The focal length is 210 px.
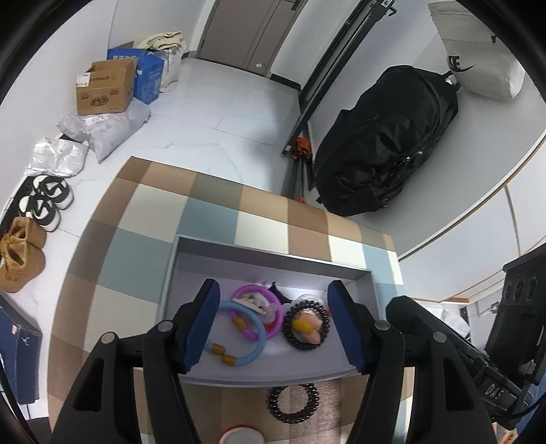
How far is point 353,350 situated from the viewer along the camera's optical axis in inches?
2.80

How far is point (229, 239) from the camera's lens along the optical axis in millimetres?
223

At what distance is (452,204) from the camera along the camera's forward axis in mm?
307

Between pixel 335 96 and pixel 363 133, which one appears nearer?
pixel 363 133

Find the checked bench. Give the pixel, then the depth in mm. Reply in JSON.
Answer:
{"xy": [136, 252], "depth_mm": 169}

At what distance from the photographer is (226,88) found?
1341 mm

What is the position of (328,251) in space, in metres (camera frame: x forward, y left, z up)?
(0.270, -0.073, -0.025)

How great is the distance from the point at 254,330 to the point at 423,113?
1.465 feet

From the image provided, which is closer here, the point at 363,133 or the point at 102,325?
the point at 102,325

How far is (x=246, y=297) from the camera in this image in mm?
182

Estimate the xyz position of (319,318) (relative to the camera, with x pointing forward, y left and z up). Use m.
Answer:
(0.194, -0.047, -0.085)

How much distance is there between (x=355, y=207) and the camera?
0.489 metres

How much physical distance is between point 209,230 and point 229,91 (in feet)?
5.133

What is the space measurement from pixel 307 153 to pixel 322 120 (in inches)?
10.18

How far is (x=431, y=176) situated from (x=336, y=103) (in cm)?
80.9

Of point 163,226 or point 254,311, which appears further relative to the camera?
point 163,226

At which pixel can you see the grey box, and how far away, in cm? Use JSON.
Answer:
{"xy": [272, 257], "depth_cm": 16.3}

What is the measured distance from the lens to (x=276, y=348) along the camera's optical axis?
17.5 cm

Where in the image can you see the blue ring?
(250,345)

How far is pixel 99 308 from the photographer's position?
12.7cm
